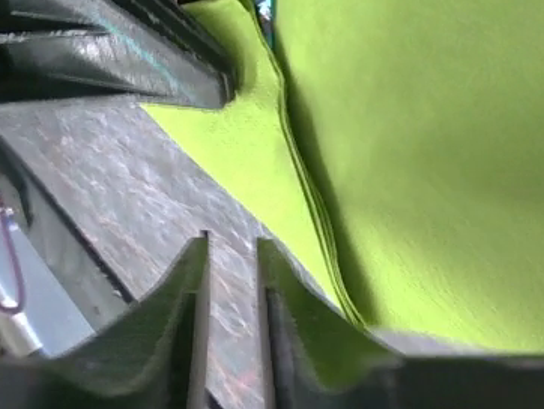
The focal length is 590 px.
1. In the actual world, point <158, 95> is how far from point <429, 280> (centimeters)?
approximately 8.7 centimetres
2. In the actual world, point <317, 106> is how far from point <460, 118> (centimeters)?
approximately 4.1 centimetres
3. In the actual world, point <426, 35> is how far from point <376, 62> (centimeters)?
approximately 1.5 centimetres
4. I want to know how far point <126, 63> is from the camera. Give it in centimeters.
approximately 15.6 centimetres
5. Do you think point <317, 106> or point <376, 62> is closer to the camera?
point <376, 62>
